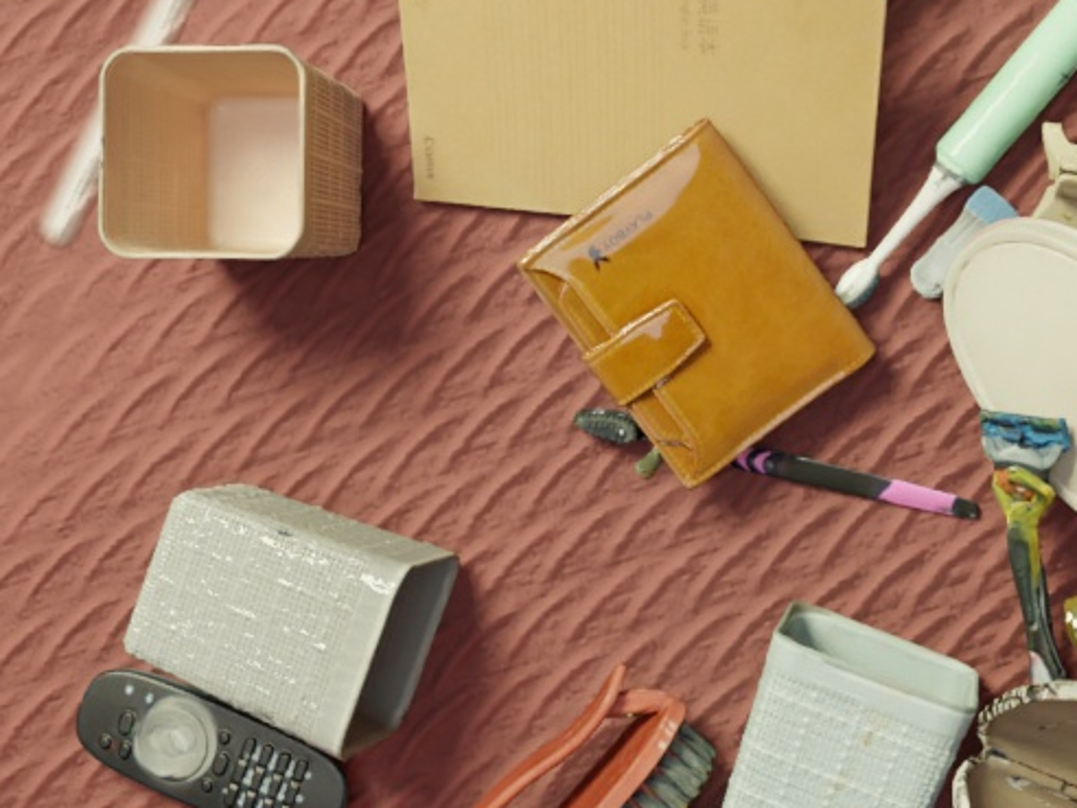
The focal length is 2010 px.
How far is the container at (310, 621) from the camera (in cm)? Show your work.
Endpoints: (147, 568), (425, 666)
True size ≈ 13.2 cm
Apparent size = √((425 - 147)² + (666 - 568)²) = 295 px
Distance from the camera = focal length · true size / apparent size = 2010 · 13.2 / 295 = 89.9 cm
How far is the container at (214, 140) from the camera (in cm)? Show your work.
Endpoints: (100, 155), (364, 155)
True size ≈ 11.7 cm
Apparent size = 364 - 100 = 264 px
Distance from the camera = focal length · true size / apparent size = 2010 · 11.7 / 264 = 89.1 cm
